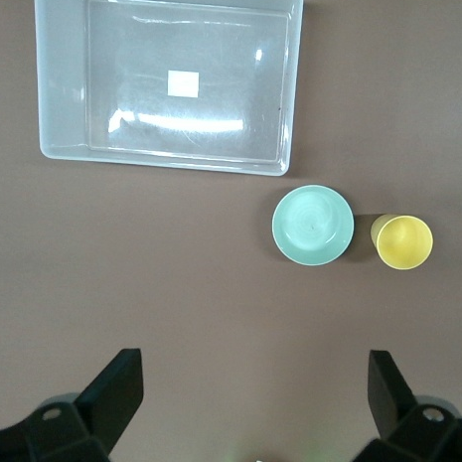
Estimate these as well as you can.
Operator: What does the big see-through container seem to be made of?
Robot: Clear plastic
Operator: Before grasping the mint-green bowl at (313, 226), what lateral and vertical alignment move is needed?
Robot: Move 6.3 centimetres to the right and 2.6 centimetres up to align with the mint-green bowl at (313, 226).
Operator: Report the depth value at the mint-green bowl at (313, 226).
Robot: Looks like 60.5 centimetres.
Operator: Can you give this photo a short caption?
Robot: A clear bin, a mint-green bowl and a yellow cup sit on a plain brownish surface in front of a black gripper.
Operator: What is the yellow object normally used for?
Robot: Holding drinks
